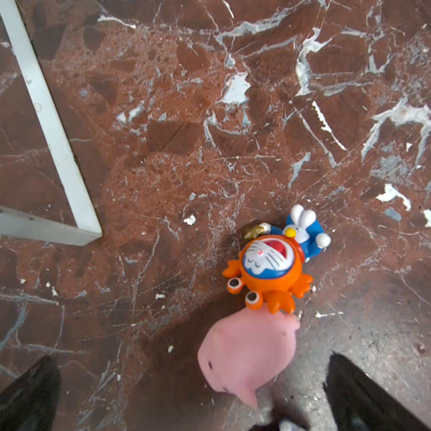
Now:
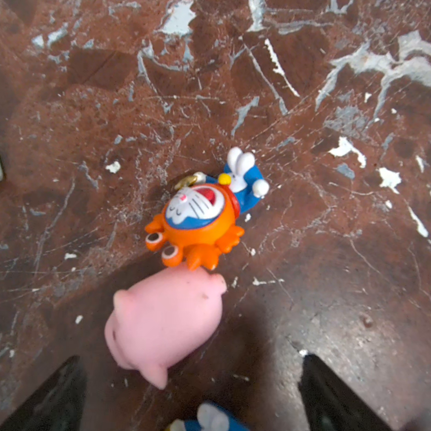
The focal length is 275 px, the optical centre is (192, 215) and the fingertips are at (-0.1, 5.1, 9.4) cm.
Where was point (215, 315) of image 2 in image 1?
[291, 348]
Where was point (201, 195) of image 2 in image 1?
[274, 250]
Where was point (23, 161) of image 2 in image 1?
[116, 218]
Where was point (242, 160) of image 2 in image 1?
[305, 216]
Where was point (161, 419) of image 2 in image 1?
out of view
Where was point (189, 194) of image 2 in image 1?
[265, 248]
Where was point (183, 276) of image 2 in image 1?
[263, 317]
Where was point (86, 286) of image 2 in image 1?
[175, 321]
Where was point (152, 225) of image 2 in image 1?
[228, 271]
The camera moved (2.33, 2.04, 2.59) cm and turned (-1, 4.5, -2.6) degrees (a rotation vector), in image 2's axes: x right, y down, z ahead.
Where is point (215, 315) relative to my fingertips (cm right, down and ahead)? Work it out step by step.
Same point in image 1: (291, 348)
Lens distortion: small
Without the rotation = (291, 348) rotated by (1, -4.5, 2.6) degrees = (261, 343)
Shift in x = 261 - 215 = 46 px
Pixels from centre = 261 - 192 = 69 px
Depth = (focal length × move right - pixels from centre × move ahead) / shift = (275 × 2.33 - 69 × 2.59) / 46 = (640.75 - 178.71) / 46 = 462.04 / 46 = 10.0 cm
Right of the camera ≈ 0.8 cm
Down from the camera ≈ 3.4 cm
From the fingertips = (right, down, depth) - fingertips = (0.8, 3.4, 10.0) - (-0.1, 5.1, 9.4) = (0.9, -1.7, 0.6) cm
Between the fingers? maybe
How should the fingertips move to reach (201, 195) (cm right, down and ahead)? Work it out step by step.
Same point in image 1: (274, 250)
Lens distortion: small, but non-square pixels can throw off triangulation
Estimated depth ≈ 9.9 cm
Right of the camera = (x - centre x) × depth / focal length = (201 - 192) × 9.9 / 275 = 0.3 cm
Down from the camera = (y - centre y) × depth / focal length = (195 - 215) × 9.9 / 275 = -0.7 cm
From the fingertips = (right, down, depth) - fingertips = (0.3, -0.7, 9.9) - (-0.1, 5.1, 9.4) = (0.4, -5.8, 0.5) cm
Between the fingers? no
